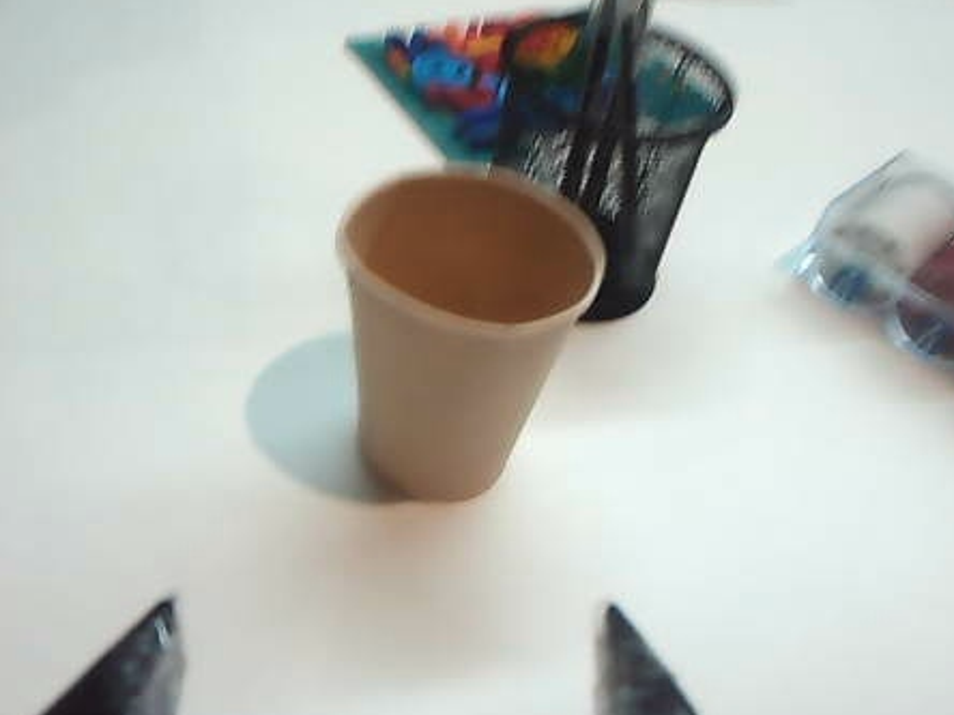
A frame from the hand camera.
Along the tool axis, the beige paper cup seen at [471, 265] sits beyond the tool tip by 21.7 cm.
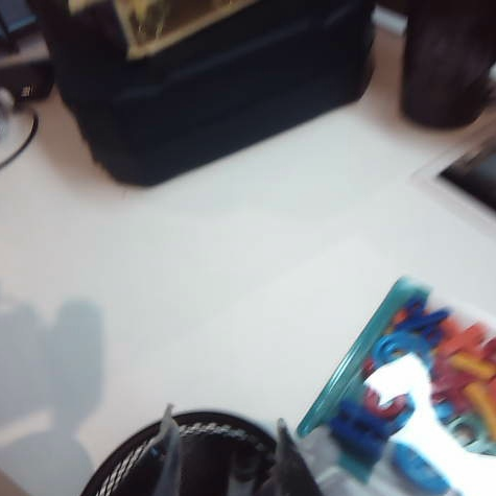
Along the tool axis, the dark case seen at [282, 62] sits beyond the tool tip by 35.5 cm.
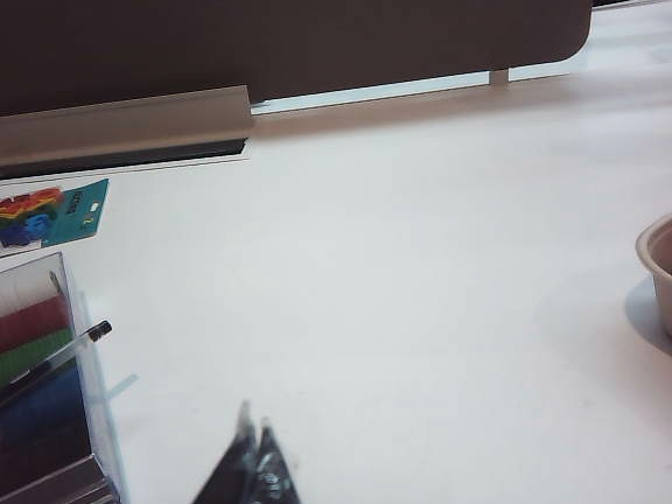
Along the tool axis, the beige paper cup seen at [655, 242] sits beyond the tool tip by 18.3 cm.
